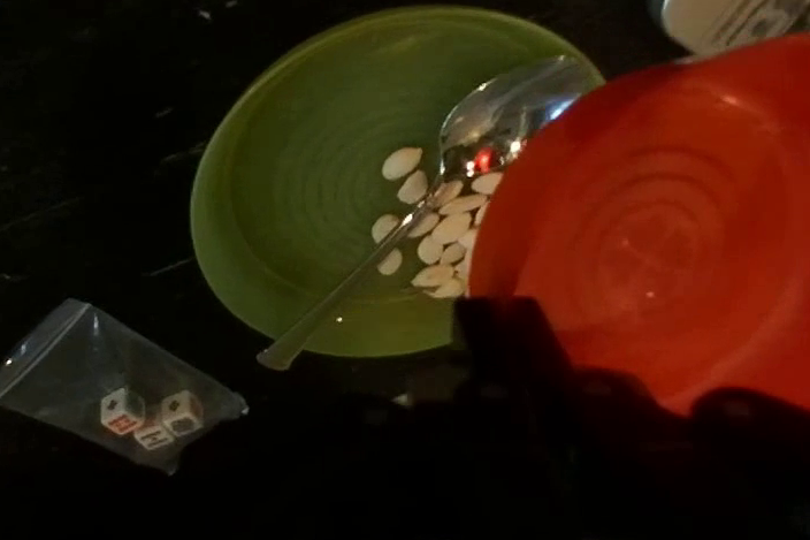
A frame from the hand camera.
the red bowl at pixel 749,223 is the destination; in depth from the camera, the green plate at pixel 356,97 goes closer
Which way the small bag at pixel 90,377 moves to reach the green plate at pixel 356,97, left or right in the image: right.
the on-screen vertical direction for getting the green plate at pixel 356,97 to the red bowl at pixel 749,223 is down
